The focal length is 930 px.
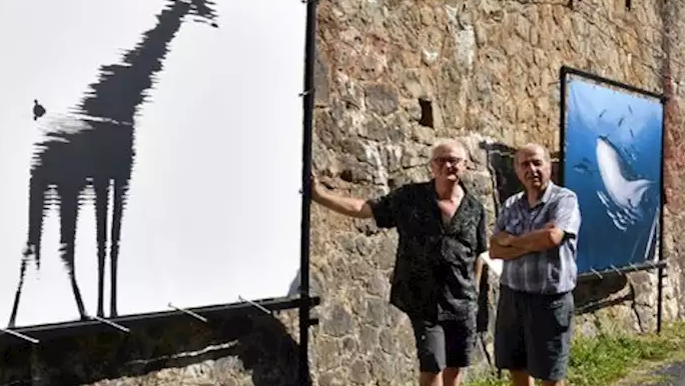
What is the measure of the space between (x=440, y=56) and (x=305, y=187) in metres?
2.13

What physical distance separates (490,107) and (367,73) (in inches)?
66.6

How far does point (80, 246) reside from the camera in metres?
4.08

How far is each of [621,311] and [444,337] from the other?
16.5 feet

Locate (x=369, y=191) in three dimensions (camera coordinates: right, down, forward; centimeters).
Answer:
(17, -1, 595)

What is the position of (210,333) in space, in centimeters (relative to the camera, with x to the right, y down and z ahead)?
(-68, 73, 487)

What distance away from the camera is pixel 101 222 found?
416cm

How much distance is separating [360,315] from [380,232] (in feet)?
1.87

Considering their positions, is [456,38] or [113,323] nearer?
[113,323]

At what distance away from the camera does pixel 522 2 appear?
7.84m

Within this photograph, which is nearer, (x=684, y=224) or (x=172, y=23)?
(x=172, y=23)

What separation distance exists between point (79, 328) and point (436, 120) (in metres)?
3.38

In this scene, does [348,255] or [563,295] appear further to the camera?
[348,255]

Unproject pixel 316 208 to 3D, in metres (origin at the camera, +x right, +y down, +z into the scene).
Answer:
(-0.15, 0.09, 5.56)

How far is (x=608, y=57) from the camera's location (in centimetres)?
925

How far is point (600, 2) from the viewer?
30.0 feet

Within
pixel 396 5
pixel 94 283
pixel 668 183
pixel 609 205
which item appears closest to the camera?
pixel 94 283

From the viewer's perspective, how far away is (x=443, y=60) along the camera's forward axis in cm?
681

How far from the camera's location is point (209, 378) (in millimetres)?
4853

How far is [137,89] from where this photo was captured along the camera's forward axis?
4298 mm

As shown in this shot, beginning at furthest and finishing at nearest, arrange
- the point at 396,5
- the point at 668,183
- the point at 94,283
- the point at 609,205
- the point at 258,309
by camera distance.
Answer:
the point at 668,183 → the point at 609,205 → the point at 396,5 → the point at 258,309 → the point at 94,283

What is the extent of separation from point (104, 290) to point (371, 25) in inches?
107

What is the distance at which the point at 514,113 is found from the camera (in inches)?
302
